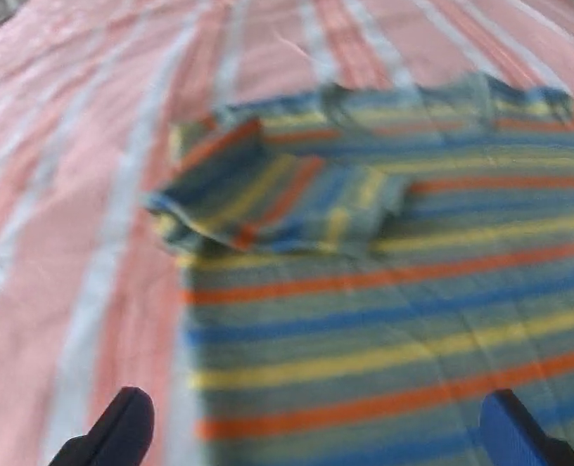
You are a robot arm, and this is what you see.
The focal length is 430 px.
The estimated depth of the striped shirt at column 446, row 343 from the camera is 21.6 cm.
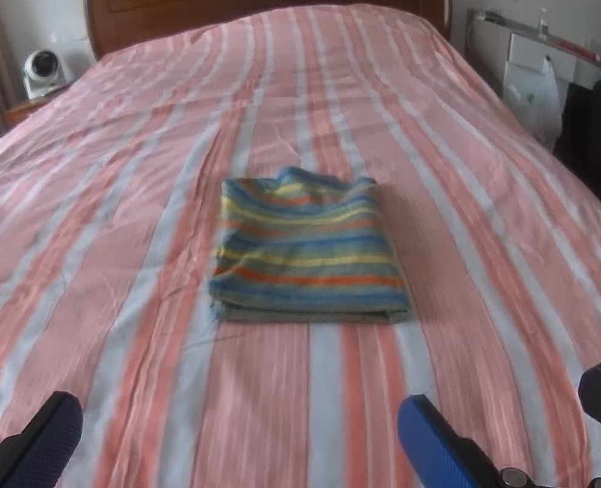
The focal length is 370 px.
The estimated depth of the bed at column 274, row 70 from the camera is 114.2 cm.
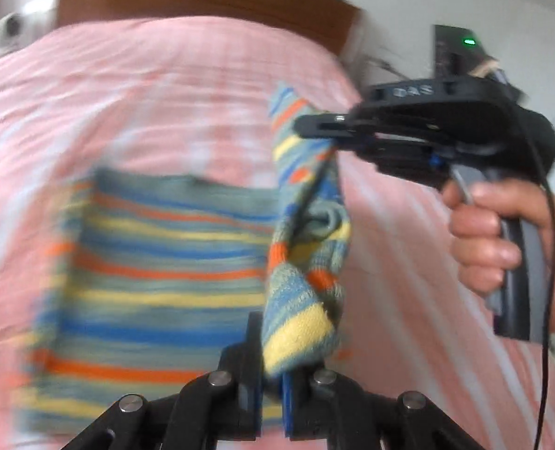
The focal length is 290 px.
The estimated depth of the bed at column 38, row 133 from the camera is 28.4 cm.
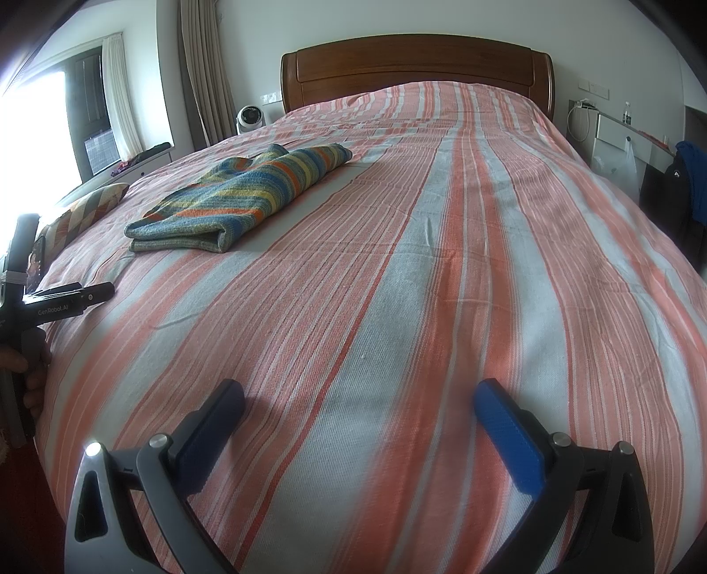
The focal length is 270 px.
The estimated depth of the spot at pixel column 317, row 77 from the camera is 133.1 cm.
